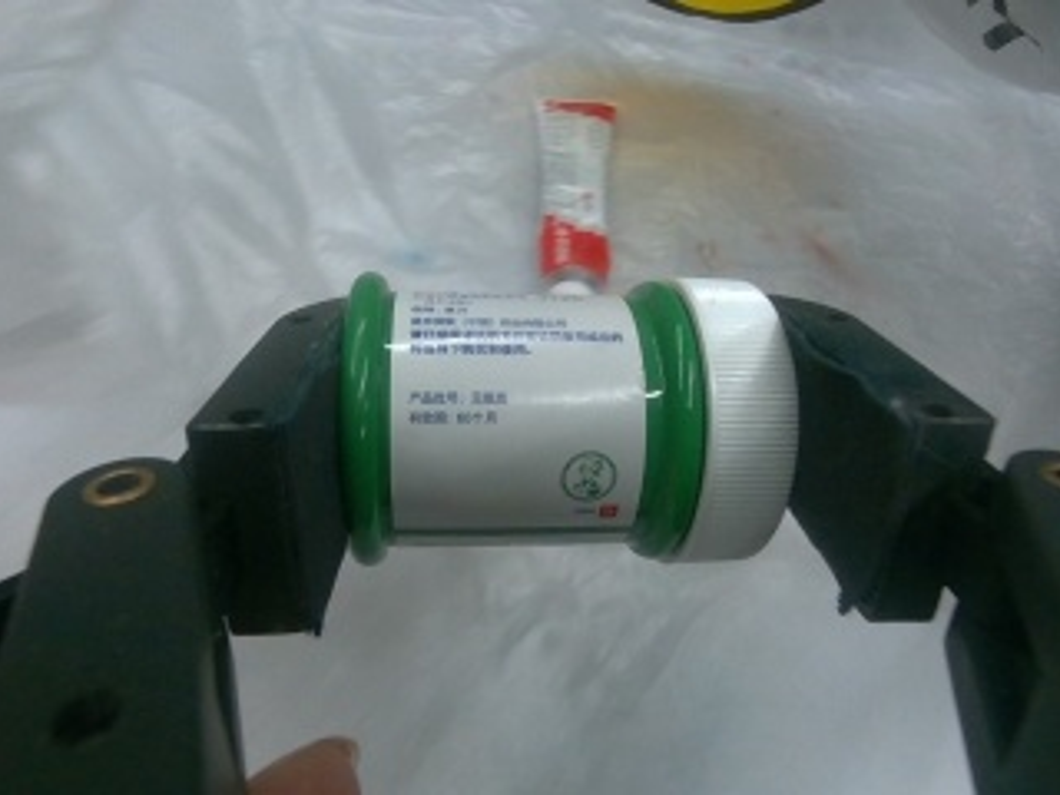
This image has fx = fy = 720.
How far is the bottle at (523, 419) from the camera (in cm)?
9.2
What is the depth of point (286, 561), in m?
0.08
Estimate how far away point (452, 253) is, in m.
0.24
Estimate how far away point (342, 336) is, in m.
0.09
